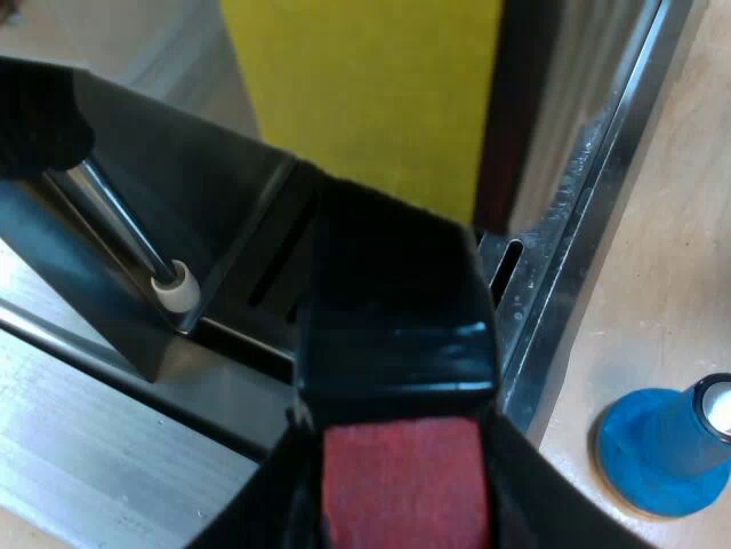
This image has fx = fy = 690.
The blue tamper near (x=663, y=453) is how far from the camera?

~0.255m

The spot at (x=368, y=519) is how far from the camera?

~0.082m

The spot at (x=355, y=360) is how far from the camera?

~0.086m

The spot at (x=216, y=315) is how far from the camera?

~0.256m

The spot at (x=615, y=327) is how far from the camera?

~0.312m

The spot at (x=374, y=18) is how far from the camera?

~0.054m

